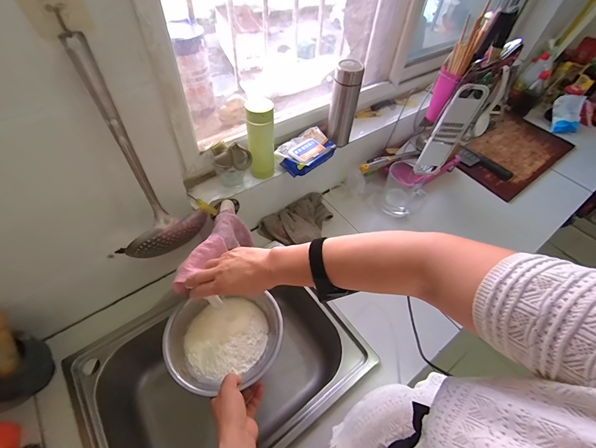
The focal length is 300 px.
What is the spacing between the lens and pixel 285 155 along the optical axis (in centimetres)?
77.1

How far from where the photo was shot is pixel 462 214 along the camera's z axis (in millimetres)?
1070

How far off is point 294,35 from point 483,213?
3.040 feet

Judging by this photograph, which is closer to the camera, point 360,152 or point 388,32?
point 388,32

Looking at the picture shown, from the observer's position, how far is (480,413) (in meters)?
0.248

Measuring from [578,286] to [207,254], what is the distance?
0.520m

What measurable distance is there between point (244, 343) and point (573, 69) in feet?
7.420

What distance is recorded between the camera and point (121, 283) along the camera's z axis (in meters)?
0.674

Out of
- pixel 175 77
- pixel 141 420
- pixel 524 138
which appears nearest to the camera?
pixel 175 77

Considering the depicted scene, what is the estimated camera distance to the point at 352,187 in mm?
975

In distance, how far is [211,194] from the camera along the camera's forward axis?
28.34 inches

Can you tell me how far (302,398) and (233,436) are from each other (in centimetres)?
43.5

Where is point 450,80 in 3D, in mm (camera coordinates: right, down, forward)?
(370, -348, 716)

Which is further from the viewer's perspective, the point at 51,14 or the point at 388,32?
the point at 388,32

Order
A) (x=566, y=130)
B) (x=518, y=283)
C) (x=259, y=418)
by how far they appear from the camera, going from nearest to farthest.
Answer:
1. (x=518, y=283)
2. (x=259, y=418)
3. (x=566, y=130)

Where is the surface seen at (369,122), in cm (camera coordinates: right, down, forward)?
(23.3, -33.1, 96.3)

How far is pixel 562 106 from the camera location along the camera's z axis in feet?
4.861

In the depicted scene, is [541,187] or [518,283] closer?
[518,283]

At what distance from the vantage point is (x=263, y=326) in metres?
0.588

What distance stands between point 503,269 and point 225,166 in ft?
1.818

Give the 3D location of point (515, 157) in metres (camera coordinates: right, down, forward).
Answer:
(0.913, -0.281, 1.240)

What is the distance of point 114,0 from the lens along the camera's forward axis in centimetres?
42.7

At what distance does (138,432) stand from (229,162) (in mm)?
630
